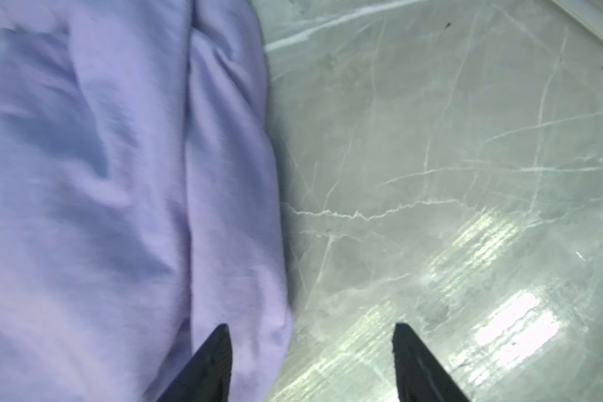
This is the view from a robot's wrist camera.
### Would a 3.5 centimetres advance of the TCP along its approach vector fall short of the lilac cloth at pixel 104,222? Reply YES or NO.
YES.

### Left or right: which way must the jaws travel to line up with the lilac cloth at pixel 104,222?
Left, judging by the image.

